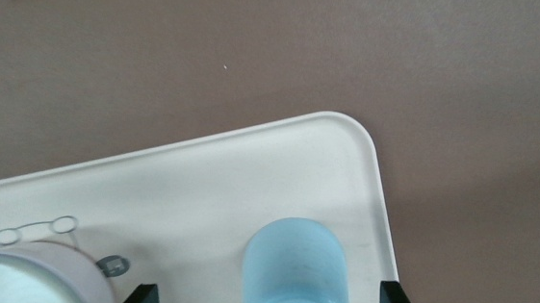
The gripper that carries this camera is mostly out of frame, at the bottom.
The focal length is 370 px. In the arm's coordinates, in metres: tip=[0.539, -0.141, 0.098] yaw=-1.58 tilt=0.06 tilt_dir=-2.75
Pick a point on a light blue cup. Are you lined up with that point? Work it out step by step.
Light blue cup: pixel (295, 268)
Where the gripper would land: (276, 216)
Offset right in the image ≈ 0.011 m
Offset up in the image ≈ -0.006 m
Image right, in the arm's axes = (cos(yaw), sin(yaw)) = (cos(-1.58), sin(-1.58)) = (-0.009, -1.000)
Image up, in the arm's axes = (-sin(yaw), cos(yaw)) = (1.000, -0.009)
Move = offset right × image right + offset up × image up = 0.011 × (-0.009, -1.000) + (-0.006) × (1.000, -0.009) = (-0.006, -0.011) m
Target = tip + move = (0.539, -0.141) + (-0.006, -0.011) = (0.533, -0.152) m
Length of the move = √((-0.006)² + (-0.011)²) = 0.013 m
Lined up (within 0.02 m)? 0.013 < 0.02, so yes
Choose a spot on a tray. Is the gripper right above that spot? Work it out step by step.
Tray: pixel (177, 209)
Where the gripper would land: (276, 216)
Offset right in the image ≈ -0.069 m
Offset up in the image ≈ 0.007 m
Image right, in the arm's axes = (cos(yaw), sin(yaw)) = (cos(-1.58), sin(-1.58)) = (-0.009, -1.000)
Image up, in the arm's axes = (-sin(yaw), cos(yaw)) = (1.000, -0.009)
Move = offset right × image right + offset up × image up = -0.069 × (-0.009, -1.000) + 0.007 × (1.000, -0.009) = (0.008, 0.069) m
Target = tip + move = (0.539, -0.141) + (0.008, 0.069) = (0.547, -0.072) m
Length of the move = √(0.008² + 0.069²) = 0.069 m
Lined up (within 0.02 m)? 0.069 ≥ 0.02, so no
